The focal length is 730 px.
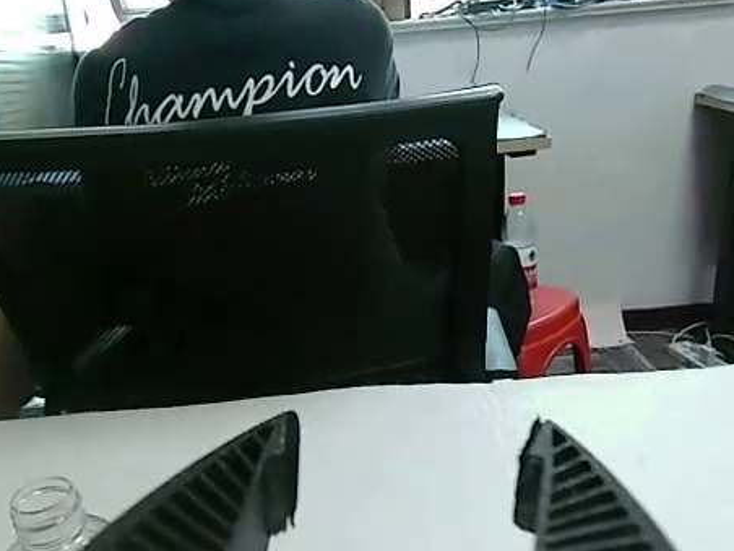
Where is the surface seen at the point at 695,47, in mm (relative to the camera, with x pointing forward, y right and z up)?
(2110, 912, 629)

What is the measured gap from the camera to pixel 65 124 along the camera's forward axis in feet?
6.32

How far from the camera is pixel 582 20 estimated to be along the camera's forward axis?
2062 millimetres

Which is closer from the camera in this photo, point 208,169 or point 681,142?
point 208,169

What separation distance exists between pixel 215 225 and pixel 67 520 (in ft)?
1.25

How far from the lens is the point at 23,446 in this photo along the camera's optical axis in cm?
45.5

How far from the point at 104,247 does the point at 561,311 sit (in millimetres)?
1048

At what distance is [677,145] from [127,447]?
6.834 feet

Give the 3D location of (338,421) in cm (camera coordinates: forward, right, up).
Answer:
(45.5, -1.8, -9.2)

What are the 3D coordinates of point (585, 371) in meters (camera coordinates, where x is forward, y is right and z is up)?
(1.521, 0.452, -0.199)

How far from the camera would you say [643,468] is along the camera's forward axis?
389 mm

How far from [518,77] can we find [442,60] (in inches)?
8.53

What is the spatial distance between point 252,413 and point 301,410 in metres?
0.03

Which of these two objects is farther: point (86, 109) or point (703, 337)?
point (703, 337)

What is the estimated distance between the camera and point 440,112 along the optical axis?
1.683 feet

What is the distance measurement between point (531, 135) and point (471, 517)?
1.37m

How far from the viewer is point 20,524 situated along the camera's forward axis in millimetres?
200

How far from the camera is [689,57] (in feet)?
6.94

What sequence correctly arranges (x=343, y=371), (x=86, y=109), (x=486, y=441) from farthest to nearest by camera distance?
(x=86, y=109), (x=343, y=371), (x=486, y=441)

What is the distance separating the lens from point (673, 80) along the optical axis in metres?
2.13

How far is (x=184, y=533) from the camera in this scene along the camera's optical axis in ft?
0.31

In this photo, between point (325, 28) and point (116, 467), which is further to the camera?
point (325, 28)

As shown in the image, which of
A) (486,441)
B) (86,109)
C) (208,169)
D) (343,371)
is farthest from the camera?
(86,109)
